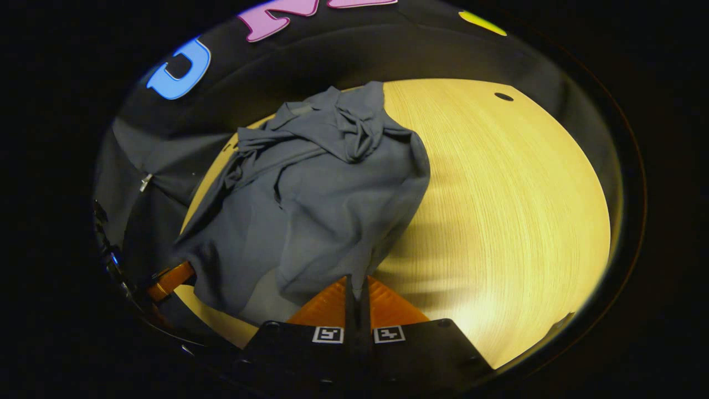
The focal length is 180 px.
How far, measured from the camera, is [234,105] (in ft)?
1.340

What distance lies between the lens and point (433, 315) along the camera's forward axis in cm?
12.3

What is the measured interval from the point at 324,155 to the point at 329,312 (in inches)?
10.13

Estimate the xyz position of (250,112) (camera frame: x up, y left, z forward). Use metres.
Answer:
(0.367, 0.375, 0.469)

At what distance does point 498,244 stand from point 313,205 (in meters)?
0.228

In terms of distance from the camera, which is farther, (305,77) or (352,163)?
(305,77)

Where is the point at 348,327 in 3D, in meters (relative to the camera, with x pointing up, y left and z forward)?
(-0.073, 0.004, 0.071)

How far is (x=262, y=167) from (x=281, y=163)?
4.5 centimetres

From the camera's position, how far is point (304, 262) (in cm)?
18.0

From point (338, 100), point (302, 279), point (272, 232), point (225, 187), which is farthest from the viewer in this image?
point (338, 100)

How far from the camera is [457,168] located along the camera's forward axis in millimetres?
199

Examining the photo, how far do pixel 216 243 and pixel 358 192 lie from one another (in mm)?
285

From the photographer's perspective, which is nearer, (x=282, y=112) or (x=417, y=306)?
(x=417, y=306)

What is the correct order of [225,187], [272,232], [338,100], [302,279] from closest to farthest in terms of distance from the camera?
[302,279], [272,232], [225,187], [338,100]

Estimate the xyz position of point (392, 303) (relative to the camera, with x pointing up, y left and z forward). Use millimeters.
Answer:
(-74, -24, 97)

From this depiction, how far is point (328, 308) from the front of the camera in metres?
0.092

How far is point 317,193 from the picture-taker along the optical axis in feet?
0.786

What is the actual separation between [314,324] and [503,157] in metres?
0.299

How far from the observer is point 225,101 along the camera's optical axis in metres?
0.379

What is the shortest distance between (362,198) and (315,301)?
13.9 centimetres

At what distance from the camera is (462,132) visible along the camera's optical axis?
0.227 m

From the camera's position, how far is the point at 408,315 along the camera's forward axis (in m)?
0.081
